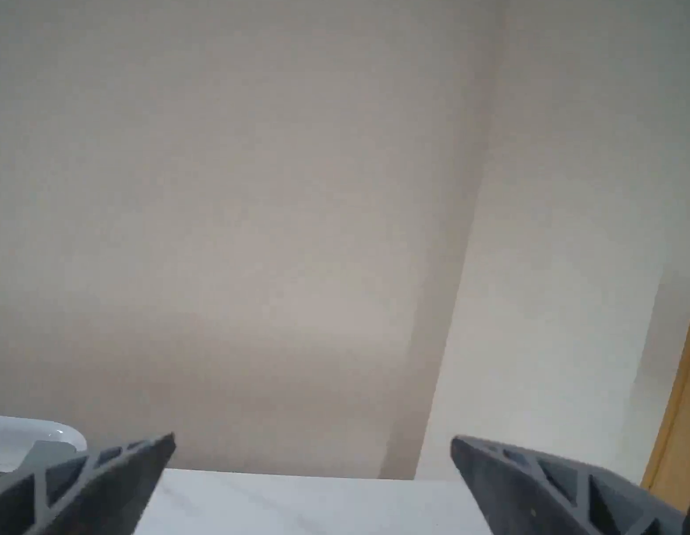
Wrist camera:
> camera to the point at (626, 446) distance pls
26.2 inches
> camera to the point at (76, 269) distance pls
33.8 inches
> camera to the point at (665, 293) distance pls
25.8 inches
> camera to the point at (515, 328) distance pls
36.7 inches
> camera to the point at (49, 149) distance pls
32.4 inches
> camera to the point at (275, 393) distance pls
40.1 inches
